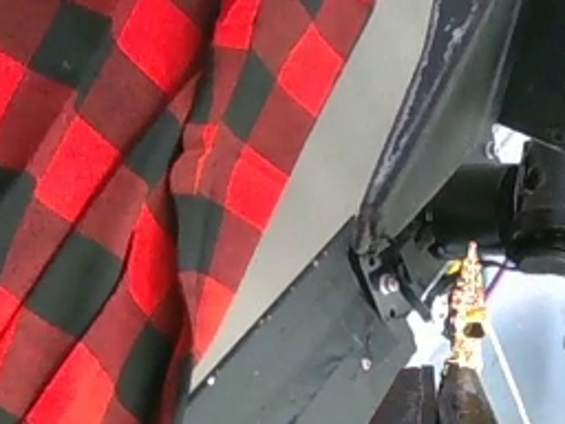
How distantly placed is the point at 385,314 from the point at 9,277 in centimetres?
26.3

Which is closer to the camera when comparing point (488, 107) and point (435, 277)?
point (488, 107)

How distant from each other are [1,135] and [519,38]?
0.218 metres

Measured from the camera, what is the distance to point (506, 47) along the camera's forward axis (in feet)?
0.672

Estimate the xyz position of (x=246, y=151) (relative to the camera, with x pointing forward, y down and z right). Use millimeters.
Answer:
(449, -30, -17)

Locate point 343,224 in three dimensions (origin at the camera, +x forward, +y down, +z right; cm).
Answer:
(53.1, 0.8, 3.8)

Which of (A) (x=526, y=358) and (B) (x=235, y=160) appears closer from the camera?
(B) (x=235, y=160)

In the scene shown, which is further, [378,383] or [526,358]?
[526,358]

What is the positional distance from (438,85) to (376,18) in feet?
1.310

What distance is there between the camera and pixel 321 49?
18.48 inches

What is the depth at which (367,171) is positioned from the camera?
0.552 metres

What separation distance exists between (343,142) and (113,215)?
0.187 m

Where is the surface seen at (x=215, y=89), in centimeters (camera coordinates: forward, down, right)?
(41.9, -5.7, -3.0)

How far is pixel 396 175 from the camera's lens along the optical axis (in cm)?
17.1

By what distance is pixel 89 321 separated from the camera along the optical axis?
37.5cm

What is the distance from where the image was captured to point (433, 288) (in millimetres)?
595

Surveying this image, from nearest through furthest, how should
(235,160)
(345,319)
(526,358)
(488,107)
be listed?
(488,107), (235,160), (345,319), (526,358)

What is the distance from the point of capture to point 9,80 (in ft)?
1.172

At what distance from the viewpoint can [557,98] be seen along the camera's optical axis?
0.218m

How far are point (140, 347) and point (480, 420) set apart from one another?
0.306 meters

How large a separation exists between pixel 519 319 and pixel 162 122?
0.422 meters

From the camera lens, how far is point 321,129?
0.515m

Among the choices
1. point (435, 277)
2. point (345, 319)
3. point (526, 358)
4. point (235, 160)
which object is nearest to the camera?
point (235, 160)
